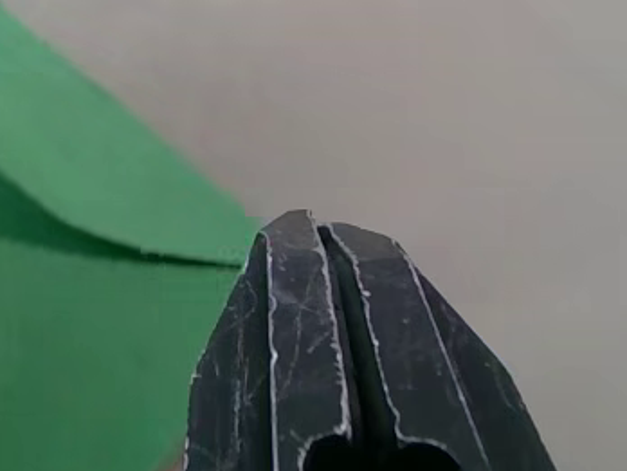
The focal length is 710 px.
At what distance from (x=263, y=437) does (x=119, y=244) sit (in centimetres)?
9.5

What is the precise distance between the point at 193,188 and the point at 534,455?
0.11 meters

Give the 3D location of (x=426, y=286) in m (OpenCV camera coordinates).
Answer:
(0.011, 0.005, 0.074)

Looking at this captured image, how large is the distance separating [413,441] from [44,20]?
0.17m

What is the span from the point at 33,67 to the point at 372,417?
0.467 ft

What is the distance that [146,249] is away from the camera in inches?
5.76

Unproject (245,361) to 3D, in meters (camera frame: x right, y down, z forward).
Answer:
(-0.006, 0.012, 0.067)

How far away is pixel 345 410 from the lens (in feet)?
0.20

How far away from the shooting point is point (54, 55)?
0.576 ft

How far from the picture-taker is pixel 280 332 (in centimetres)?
6.7

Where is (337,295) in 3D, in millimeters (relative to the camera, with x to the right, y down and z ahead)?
(2, 6, 72)

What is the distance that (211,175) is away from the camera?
0.17 metres

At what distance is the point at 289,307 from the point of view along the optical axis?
0.07 m

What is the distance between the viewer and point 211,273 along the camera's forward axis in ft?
0.49

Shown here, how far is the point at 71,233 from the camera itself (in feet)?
0.48

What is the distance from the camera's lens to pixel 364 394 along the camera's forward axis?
2.49 inches
